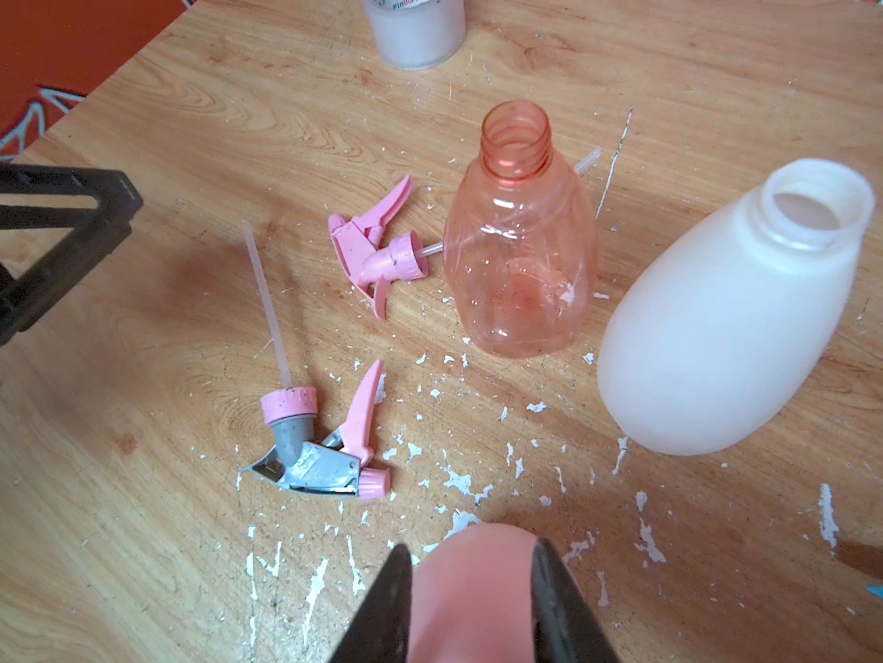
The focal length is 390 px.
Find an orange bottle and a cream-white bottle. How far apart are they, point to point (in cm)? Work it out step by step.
Orange bottle: pixel (518, 236), depth ≈ 16.7 cm
Cream-white bottle: pixel (720, 328), depth ≈ 12.9 cm
Offset across the image ≈ 7.3 cm
Depth offset = 16.7 − 12.9 = 3.8 cm
Total distance = √(offset across the image² + depth offset²) = √(7.3² + 3.8²) = 8.2 cm
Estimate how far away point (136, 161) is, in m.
0.377
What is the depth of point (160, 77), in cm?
42.7
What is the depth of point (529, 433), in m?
0.235
